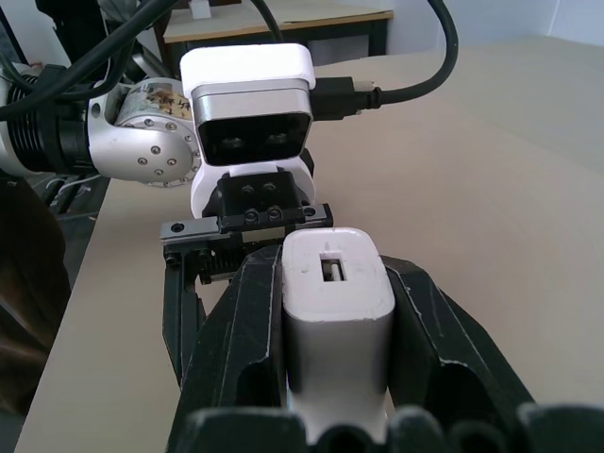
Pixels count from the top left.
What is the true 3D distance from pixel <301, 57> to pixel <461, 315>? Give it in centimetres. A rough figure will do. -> 10 cm or so.
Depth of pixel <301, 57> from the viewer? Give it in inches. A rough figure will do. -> Roughly 5 in.
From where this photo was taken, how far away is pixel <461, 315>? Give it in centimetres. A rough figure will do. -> Somewhere near 7 cm.
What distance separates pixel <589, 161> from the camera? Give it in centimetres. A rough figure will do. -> 33 cm from the camera.
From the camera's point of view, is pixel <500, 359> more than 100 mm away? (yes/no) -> No.
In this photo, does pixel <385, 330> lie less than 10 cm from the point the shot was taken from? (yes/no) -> Yes.
